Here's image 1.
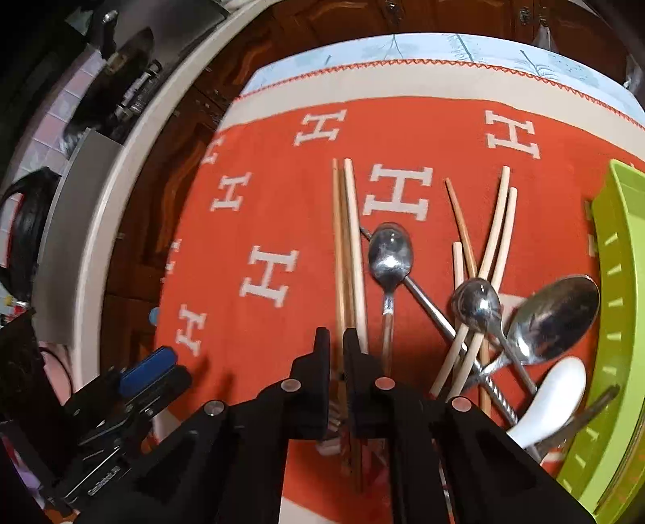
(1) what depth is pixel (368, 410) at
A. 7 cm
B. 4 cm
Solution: A.
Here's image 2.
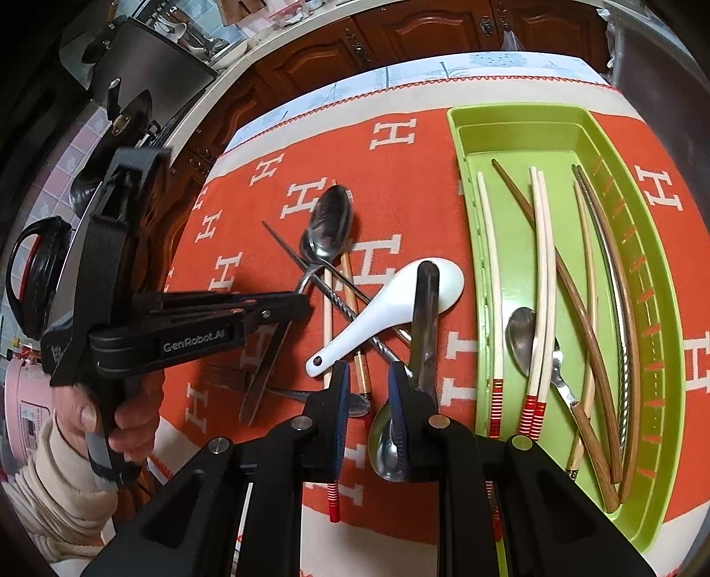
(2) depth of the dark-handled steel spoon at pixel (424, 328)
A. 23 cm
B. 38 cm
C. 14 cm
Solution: C.
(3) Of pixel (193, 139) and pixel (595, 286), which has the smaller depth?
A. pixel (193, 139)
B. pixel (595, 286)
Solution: B.
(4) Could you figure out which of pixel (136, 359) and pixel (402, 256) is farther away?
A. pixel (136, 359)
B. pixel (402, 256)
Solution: B.
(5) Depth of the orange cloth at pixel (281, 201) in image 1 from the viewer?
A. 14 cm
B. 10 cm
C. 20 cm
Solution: C.
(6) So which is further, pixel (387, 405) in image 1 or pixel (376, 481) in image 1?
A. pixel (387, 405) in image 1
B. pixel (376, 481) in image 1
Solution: B.
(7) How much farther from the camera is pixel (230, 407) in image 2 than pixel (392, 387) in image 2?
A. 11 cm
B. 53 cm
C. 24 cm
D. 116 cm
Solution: A.
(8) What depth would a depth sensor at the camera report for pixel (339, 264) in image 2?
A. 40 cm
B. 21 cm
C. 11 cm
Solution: B.
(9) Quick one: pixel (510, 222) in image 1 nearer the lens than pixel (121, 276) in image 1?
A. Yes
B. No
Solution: A.
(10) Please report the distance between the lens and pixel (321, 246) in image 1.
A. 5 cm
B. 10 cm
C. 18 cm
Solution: C.
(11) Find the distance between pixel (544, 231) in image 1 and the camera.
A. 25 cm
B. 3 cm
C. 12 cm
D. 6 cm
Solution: C.
